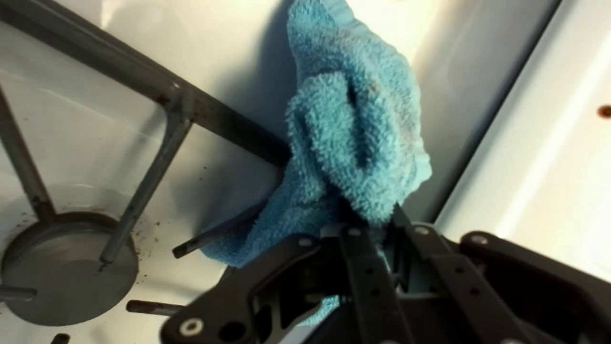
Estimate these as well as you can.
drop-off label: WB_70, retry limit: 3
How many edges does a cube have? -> A cube has 12 edges.
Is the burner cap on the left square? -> No, it's round.
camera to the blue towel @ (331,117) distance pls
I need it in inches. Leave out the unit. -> 5.2
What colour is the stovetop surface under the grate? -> White
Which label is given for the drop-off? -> WB_70
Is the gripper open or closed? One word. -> Closed
